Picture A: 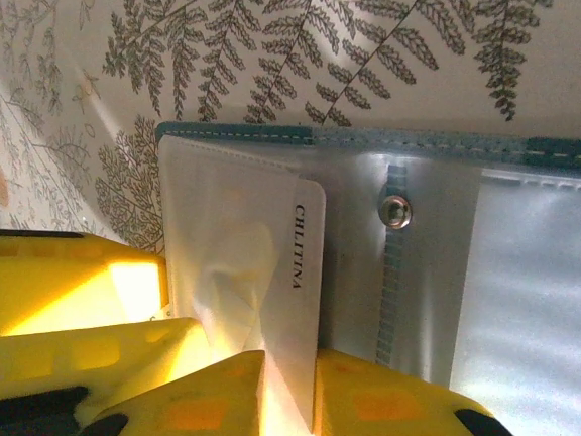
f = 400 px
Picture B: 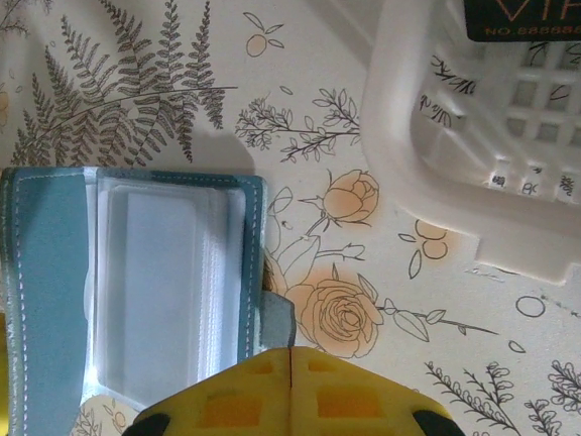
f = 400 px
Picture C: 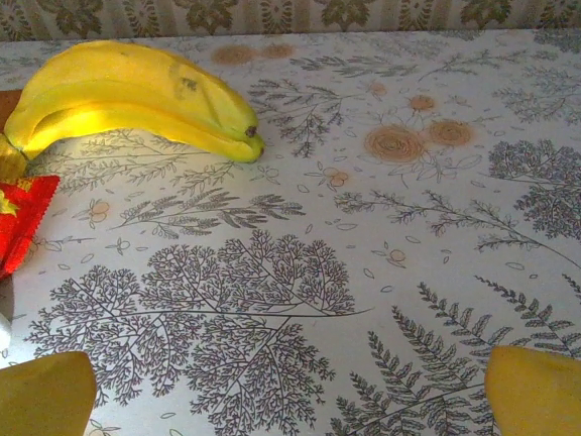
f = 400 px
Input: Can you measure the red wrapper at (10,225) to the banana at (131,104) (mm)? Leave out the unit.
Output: 100
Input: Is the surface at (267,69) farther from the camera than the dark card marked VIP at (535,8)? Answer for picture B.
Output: Yes.
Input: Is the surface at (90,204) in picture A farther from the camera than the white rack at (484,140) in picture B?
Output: Yes.
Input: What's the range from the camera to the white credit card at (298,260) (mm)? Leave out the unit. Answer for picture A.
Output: 90
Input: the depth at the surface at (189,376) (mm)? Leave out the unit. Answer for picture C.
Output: 169
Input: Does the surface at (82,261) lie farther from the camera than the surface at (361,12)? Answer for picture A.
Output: Yes.
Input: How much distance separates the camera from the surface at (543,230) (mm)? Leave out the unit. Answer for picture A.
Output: 63
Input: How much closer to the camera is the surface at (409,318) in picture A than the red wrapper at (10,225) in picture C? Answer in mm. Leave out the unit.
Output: 121
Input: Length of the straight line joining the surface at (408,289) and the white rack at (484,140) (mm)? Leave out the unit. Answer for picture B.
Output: 47
